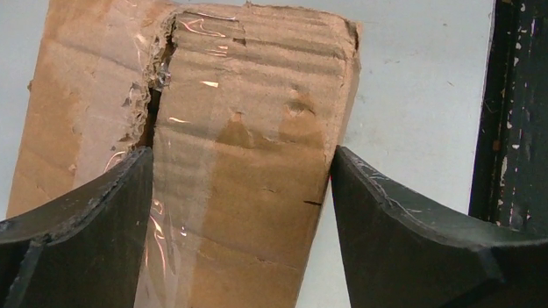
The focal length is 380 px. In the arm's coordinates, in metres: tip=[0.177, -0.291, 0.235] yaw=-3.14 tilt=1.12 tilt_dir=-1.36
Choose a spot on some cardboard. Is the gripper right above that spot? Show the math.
Cardboard: pixel (259, 78)
Going straight down, the gripper lands at: (244, 154)
Error right in the picture ~ 0.015 m
Error up in the picture ~ 0.024 m
Picture right, in the arm's axes = (cos(yaw), sin(yaw)) = (cos(-3.14), sin(-3.14)) = (-1.000, -0.002)
Picture up, in the arm's axes = (-sin(yaw), cos(yaw)) = (0.002, -1.000)
Move = error right * picture right + error up * picture up = 0.015 * (-1.000, -0.002) + 0.024 * (0.002, -1.000) = (-0.015, -0.024) m
Goal = tip + move = (0.177, -0.291) + (-0.015, -0.024) = (0.162, -0.315) m
Length of the move = sqrt((-0.015)**2 + (-0.024)**2) = 0.028 m
Lined up (within 0.02 m)? 0.028 >= 0.02, so no
